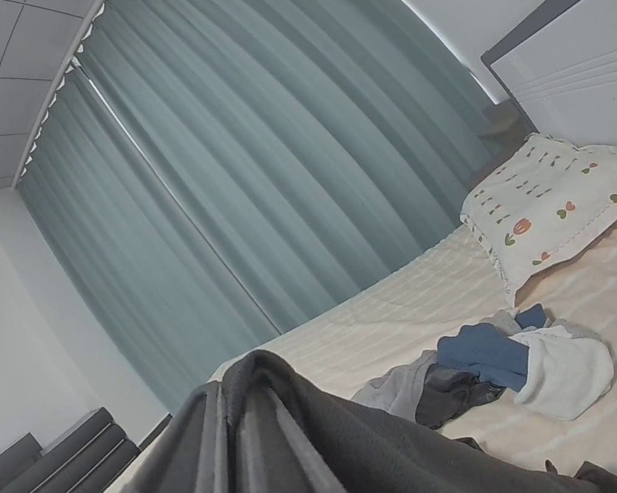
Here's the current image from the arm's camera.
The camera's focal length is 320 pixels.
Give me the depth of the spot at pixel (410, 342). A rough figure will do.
86 centimetres.
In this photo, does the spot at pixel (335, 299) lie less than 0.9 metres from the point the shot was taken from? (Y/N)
N
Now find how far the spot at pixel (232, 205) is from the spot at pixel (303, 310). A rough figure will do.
Estimated: 77 centimetres.
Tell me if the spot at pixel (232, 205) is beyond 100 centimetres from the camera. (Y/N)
Y
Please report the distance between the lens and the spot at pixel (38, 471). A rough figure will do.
Depth: 148 centimetres.
